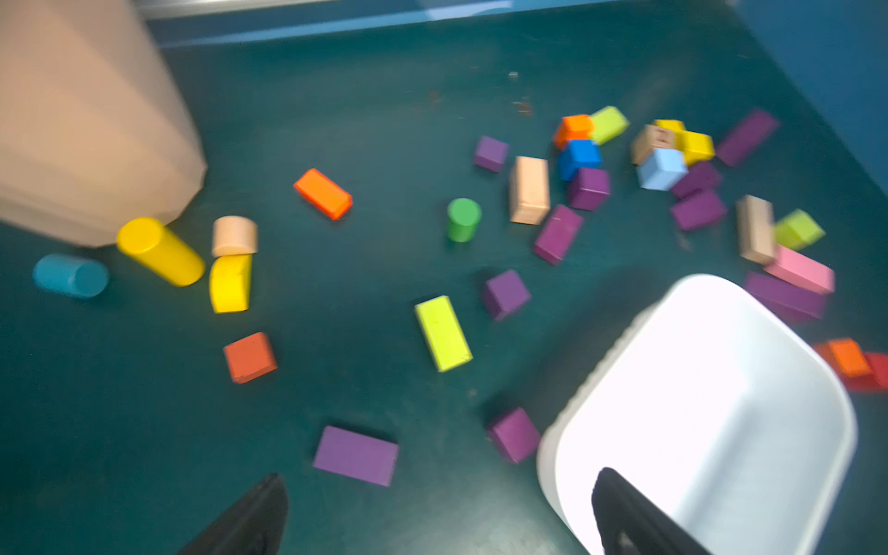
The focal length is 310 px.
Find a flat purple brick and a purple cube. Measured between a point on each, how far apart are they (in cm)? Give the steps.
Flat purple brick: pixel (355, 455), depth ≈ 24.2 cm
Purple cube: pixel (514, 435), depth ≈ 24.5 cm
Offset across the image ≈ 12.4 cm
Depth offset = 24.5 - 24.2 = 0.3 cm
Total distance = √(offset across the image² + depth offset²) = √(12.4² + 0.3²) = 12.4 cm
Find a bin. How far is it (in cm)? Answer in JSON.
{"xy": [711, 409], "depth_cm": 29.9}
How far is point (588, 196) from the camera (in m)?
0.336
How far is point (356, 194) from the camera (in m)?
0.330
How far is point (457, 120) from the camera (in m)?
0.377
